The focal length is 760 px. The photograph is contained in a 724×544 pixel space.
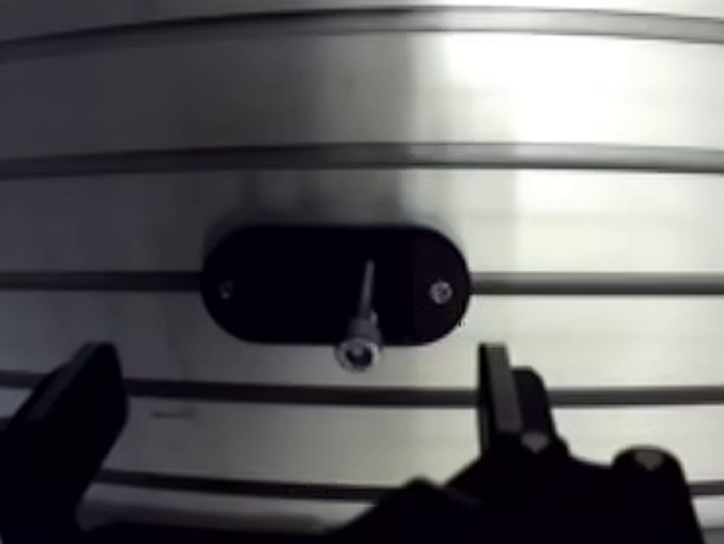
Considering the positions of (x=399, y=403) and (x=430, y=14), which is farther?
(x=399, y=403)

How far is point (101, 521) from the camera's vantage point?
0.351 m

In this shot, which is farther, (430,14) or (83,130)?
(83,130)

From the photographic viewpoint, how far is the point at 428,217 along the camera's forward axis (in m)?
0.281

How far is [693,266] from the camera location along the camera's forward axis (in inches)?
10.77

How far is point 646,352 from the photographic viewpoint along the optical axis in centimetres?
28.8

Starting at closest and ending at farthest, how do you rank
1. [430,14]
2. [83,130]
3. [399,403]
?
[430,14] → [83,130] → [399,403]

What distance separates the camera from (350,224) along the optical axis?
0.285 meters

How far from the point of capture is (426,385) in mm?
304

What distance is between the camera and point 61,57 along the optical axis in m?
0.276

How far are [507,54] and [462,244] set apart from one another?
0.240 ft

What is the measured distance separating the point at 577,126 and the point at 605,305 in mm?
72

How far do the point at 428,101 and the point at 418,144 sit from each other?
0.72 inches

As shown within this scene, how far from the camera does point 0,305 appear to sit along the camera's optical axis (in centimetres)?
31.7

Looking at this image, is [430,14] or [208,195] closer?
[430,14]

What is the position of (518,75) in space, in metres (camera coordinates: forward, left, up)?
(0.259, -0.055, 0.070)

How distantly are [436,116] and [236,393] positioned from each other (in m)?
0.145

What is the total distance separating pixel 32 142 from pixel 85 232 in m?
0.045

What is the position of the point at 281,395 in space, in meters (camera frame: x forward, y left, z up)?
(0.317, 0.034, -0.052)

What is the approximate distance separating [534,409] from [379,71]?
0.525ft

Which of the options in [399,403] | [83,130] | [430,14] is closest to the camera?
[430,14]

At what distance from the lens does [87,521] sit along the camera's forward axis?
353 millimetres

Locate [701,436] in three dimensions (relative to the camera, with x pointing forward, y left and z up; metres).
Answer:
(0.298, -0.147, -0.072)
